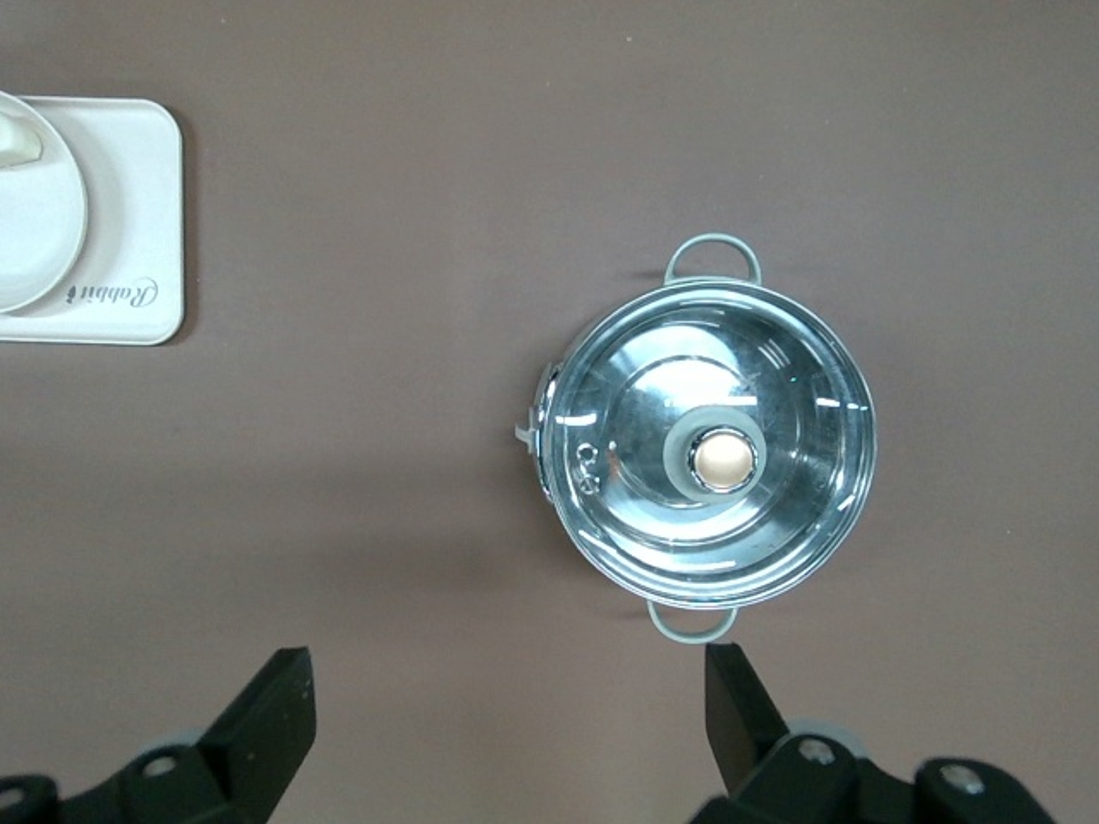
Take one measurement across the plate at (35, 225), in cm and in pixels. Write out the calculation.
Actual span ≈ 16.0 cm
Edge pixels: (43, 117), (43, 294)
Span in the image = 294 - 117 = 177 px
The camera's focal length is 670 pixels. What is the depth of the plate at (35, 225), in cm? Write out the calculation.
Depth = focal length * actual span / span in the image = 670 * 16.0 / 177 = 60.6 cm
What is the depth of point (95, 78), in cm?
60.3
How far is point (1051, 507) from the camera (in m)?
0.611
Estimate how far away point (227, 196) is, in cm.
60.9
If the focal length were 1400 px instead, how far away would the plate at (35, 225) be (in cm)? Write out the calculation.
Depth = focal length * actual span / span in the image = 1400 * 16.0 / 177 = 126.6 cm
